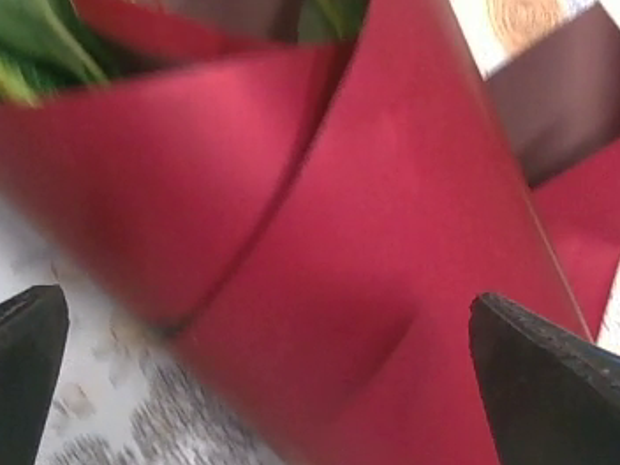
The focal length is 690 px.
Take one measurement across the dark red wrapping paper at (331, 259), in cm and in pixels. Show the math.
Real span ≈ 10.7 cm
Opposite edges: (214, 385), (487, 93)
Span in the image = √((487 - 214)² + (385 - 93)²) = 400 px
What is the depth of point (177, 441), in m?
0.20
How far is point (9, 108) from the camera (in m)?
0.13
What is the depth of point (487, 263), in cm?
17.5
